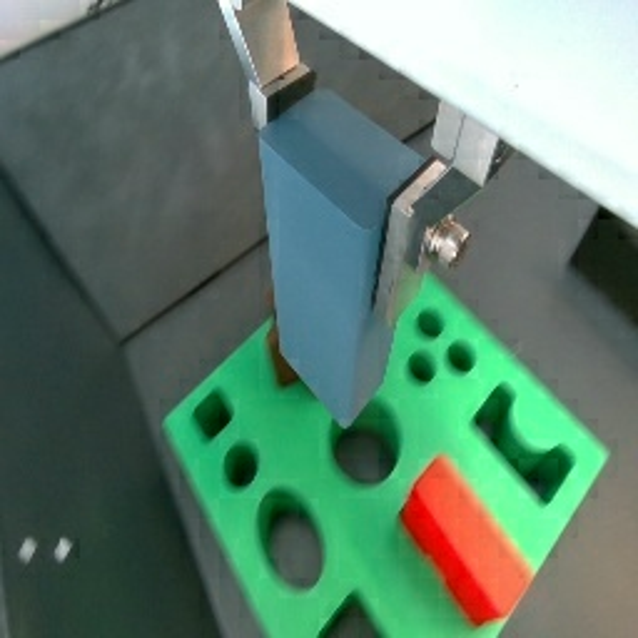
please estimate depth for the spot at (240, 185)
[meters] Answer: roughly 0.417 metres
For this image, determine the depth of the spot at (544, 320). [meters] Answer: roughly 0.369 metres
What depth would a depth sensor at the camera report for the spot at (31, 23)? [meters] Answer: roughly 0.518 metres
